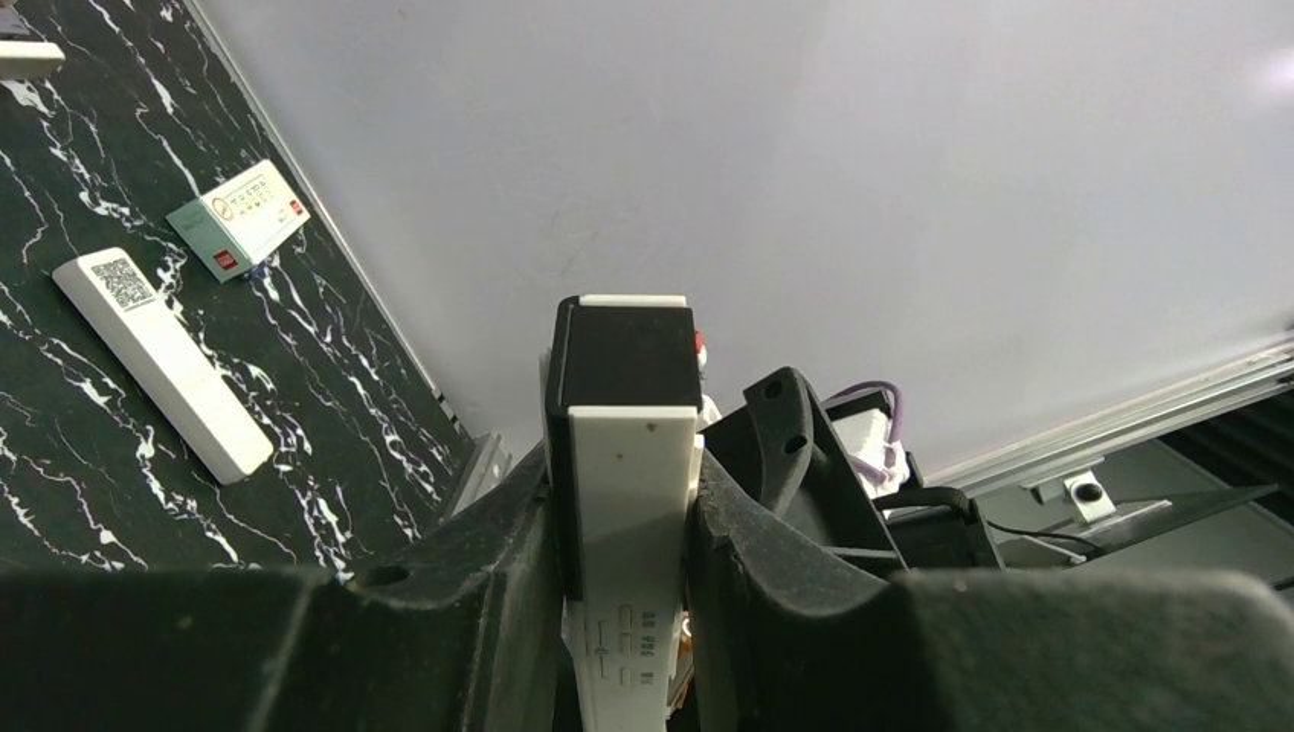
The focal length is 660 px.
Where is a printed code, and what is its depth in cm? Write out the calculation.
Location: (119, 275)
Edges: (108, 263), (140, 303)
Size in pixels = √((140 - 108)² + (303 - 263)²) = 51 px
Real size ≈ 2.7 cm
Distance = focal length · real size / size in pixels = 660 · 2.7 / 51 = 34.9 cm
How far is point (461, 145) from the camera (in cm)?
68.5
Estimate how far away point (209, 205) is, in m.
0.449
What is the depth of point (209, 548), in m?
0.377
